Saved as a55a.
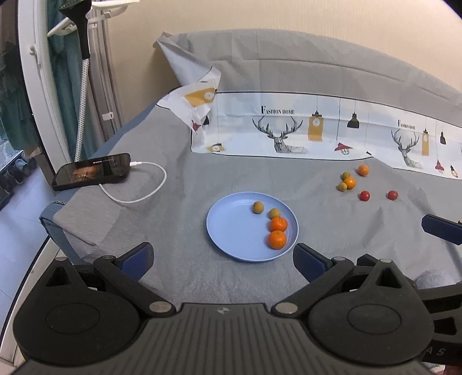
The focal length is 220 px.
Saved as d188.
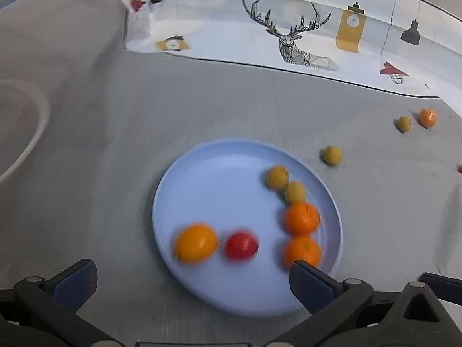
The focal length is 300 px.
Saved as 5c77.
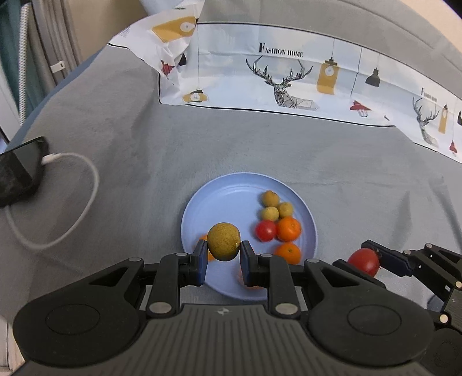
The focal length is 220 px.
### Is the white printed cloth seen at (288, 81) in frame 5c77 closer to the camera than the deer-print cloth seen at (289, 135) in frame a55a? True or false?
true

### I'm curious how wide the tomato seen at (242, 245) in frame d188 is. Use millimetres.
about 32 millimeters

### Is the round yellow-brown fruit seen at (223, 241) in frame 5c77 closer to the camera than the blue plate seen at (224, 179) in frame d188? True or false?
true

